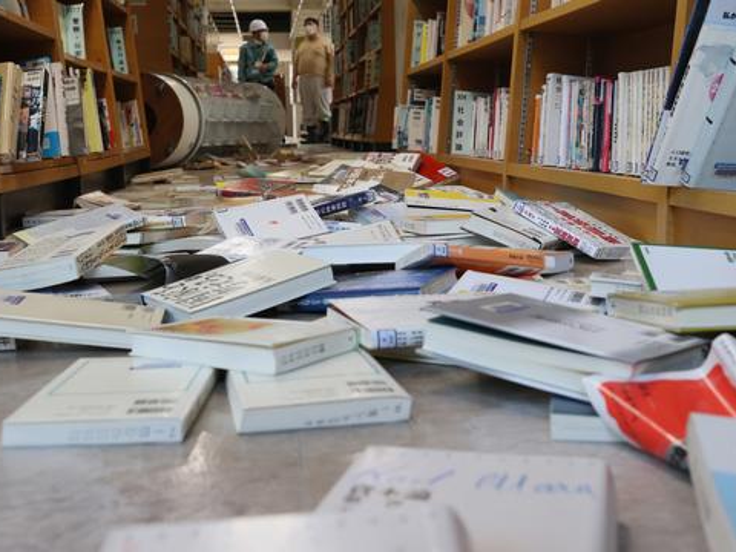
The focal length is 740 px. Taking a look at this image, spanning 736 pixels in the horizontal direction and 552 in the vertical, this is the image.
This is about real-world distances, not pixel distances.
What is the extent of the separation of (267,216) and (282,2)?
15965 millimetres

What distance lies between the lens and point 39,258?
4.15 feet

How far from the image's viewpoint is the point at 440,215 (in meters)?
1.73

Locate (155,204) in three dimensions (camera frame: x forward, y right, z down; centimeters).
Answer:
(259, -75, -25)

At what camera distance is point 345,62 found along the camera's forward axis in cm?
914

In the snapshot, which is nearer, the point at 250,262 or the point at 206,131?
the point at 250,262

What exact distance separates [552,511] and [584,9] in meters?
1.78

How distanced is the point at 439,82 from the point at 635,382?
3975 mm

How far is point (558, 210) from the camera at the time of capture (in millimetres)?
1712

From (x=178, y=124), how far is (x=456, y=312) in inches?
169

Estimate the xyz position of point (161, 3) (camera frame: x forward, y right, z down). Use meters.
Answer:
(5.97, -1.67, -2.21)

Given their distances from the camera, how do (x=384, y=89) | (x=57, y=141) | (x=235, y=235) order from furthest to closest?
(x=384, y=89) → (x=57, y=141) → (x=235, y=235)

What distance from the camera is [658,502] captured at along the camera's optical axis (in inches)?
22.7

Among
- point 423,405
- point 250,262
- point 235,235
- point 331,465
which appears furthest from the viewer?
point 235,235

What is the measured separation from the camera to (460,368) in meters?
0.90

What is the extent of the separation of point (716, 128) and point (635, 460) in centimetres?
86

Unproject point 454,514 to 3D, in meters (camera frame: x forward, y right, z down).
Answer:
(0.37, 0.04, 0.12)

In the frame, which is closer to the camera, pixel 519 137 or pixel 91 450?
pixel 91 450

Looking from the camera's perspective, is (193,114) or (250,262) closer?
(250,262)

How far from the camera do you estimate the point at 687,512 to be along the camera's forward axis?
560 mm

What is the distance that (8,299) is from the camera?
101 cm

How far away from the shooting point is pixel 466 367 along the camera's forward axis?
80 cm

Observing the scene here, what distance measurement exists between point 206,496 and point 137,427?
0.13 meters
